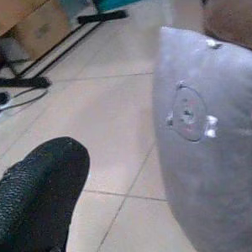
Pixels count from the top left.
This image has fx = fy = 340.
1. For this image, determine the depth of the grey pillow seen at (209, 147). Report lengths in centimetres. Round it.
about 43 centimetres
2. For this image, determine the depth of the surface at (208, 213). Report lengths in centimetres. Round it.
about 49 centimetres
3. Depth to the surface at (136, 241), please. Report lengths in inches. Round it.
about 29 inches
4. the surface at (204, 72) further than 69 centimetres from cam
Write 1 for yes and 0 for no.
0
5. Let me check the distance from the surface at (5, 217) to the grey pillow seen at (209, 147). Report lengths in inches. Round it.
about 15 inches
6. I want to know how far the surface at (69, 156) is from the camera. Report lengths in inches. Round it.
about 3 inches
